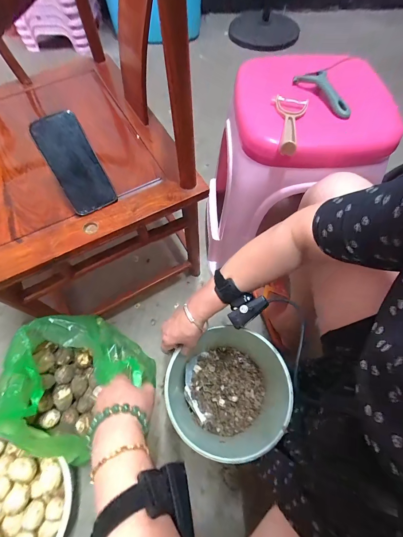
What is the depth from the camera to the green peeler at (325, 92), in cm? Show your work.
Edges: (295, 75), (350, 117)
True size across the view ~ 12.5 cm
Apparent size = sqrt((350 - 295)**2 + (117 - 75)**2) = 69 px
Focal length ~ 260 px
Distance = focal length * true size / apparent size = 260 * 12.5 / 69 = 47.1 cm
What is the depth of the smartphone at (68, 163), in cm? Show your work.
Edges: (48, 115), (97, 210)
True size across the view ~ 18.2 cm
Apparent size = sqrt((97 - 48)**2 + (210 - 115)**2) = 107 px
Distance = focal length * true size / apparent size = 260 * 18.2 / 107 = 44.2 cm
